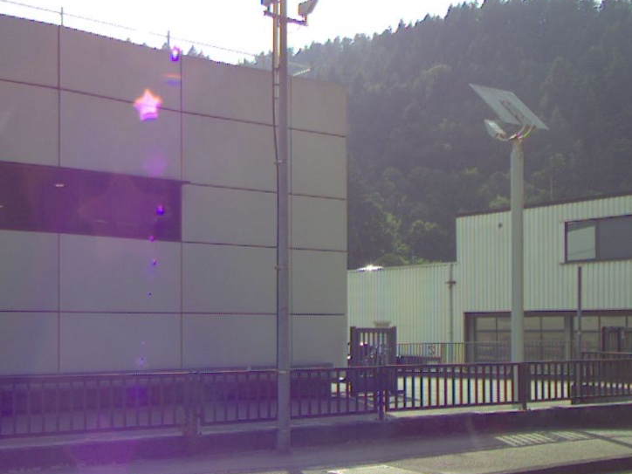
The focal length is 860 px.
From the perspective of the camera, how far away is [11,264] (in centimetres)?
1515

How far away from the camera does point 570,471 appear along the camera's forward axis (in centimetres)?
855

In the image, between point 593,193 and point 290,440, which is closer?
point 290,440

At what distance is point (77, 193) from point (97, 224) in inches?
29.5

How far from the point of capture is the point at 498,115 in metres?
13.7

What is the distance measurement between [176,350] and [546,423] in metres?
8.70

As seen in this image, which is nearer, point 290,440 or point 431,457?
point 431,457

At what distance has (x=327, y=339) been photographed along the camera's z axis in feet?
67.9

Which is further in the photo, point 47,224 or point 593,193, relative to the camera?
point 593,193

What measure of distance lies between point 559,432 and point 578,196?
2631cm

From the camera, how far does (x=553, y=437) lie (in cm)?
989

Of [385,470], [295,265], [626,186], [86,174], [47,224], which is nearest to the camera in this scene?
[385,470]

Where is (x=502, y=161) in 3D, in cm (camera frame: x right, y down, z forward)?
(272, -106, 1396)

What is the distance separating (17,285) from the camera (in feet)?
49.9

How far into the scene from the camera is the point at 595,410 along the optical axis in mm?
12867

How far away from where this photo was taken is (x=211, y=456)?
309 inches

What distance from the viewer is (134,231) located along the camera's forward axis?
17.3 metres

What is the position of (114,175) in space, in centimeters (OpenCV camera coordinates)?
(-409, -123, 1719)

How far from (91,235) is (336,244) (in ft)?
22.0

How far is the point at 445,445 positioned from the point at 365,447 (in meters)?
0.89

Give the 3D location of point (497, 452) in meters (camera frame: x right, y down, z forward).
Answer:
(1.75, 2.07, 8.91)

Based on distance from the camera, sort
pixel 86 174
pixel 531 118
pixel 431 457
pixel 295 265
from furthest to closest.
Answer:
pixel 295 265 > pixel 86 174 > pixel 531 118 > pixel 431 457

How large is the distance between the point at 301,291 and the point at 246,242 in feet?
6.28
